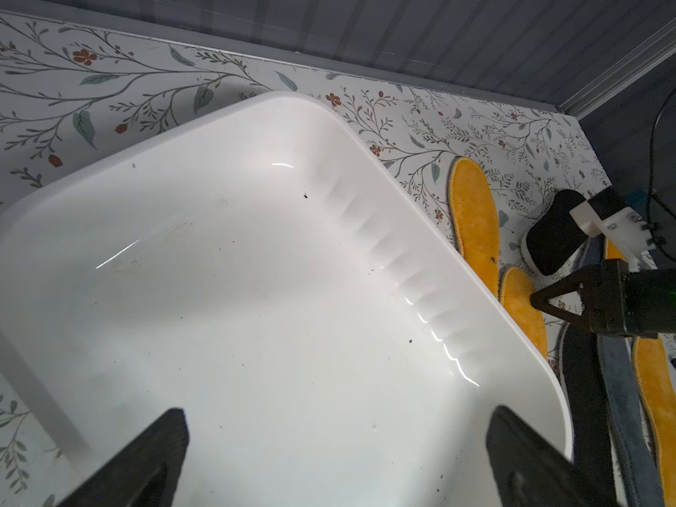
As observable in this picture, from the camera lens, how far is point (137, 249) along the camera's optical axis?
221 millimetres

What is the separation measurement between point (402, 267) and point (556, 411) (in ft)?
0.525

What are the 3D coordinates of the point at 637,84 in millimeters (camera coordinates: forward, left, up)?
(604, -589, 311)

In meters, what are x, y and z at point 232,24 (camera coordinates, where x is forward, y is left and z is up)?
(0.346, 0.121, 0.245)

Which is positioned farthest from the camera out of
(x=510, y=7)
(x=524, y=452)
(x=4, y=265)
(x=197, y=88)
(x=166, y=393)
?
(x=510, y=7)

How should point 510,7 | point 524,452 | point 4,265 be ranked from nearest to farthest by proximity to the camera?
point 524,452
point 4,265
point 510,7

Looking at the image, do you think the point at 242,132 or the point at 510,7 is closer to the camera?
the point at 242,132

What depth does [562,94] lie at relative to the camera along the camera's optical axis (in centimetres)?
65.8

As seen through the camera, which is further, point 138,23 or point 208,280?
point 138,23

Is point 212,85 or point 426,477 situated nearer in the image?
point 426,477

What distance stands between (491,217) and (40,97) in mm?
467

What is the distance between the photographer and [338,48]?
414 millimetres

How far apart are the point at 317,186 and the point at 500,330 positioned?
0.202 metres

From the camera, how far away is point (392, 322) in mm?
291

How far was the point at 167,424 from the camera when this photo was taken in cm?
8.5

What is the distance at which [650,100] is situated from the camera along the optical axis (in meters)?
0.590

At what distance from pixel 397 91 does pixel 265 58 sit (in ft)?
0.600

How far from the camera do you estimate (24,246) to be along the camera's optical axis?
14.6cm

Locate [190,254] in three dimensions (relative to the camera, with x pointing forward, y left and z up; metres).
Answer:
(0.235, 0.114, -0.001)

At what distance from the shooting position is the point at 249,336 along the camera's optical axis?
23.3cm

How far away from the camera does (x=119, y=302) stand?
8.13 inches

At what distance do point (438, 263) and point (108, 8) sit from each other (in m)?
0.393

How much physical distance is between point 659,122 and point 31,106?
0.921 metres
